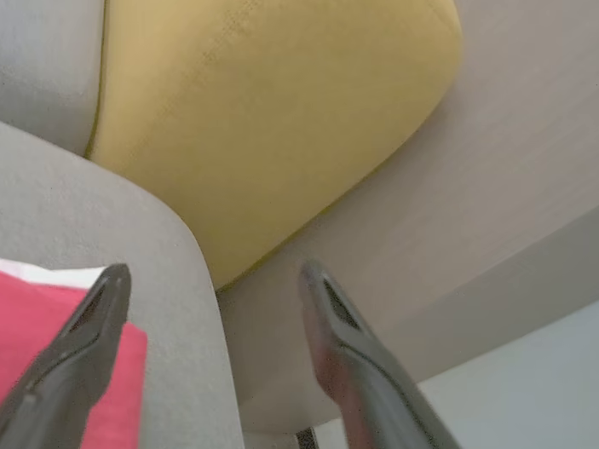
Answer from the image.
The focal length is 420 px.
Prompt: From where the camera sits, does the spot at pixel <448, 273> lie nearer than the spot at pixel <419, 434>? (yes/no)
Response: No

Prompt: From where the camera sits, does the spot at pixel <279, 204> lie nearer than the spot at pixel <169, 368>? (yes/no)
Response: No

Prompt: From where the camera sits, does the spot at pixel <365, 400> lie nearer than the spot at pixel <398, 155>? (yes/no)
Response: Yes

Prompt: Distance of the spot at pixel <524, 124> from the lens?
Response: 52.1 cm

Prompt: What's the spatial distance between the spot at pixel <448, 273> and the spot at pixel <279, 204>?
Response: 21.8 cm

